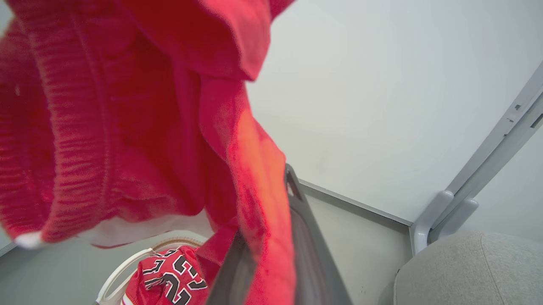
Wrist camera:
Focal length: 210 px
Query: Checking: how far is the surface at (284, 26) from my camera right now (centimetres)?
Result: 54.1 cm
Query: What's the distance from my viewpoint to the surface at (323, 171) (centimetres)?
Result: 70.9 cm
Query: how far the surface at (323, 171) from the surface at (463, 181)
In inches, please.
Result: 15.1 in
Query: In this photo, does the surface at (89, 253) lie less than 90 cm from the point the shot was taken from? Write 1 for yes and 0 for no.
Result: 1
